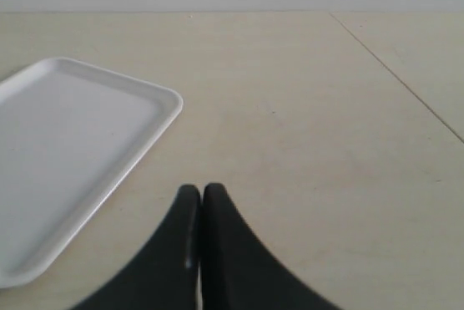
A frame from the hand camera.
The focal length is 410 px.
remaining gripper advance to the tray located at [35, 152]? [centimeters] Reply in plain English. Counting only the direction the gripper points, the tray located at [35, 152] is ahead of the jaw tips by 23.6 centimeters.
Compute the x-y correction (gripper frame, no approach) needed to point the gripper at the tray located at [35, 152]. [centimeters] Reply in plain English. Aligning the claw with the tray located at [35, 152] in the end effector's frame takes 15.1 centimeters to the left and 10.0 centimeters down.
